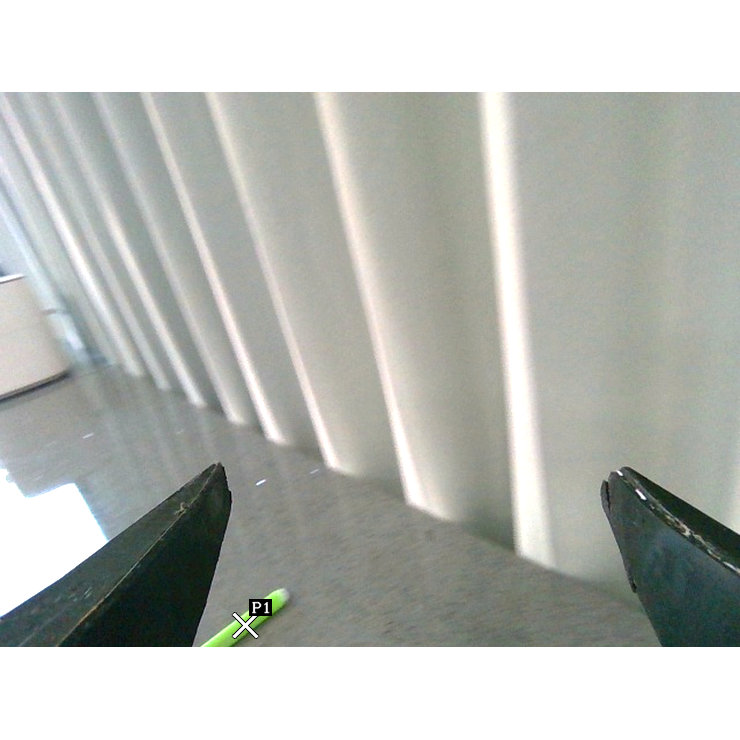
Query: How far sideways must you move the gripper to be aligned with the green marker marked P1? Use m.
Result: Should be 0.124 m left.
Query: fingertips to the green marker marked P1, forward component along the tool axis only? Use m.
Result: The green marker marked P1: 0.174 m.
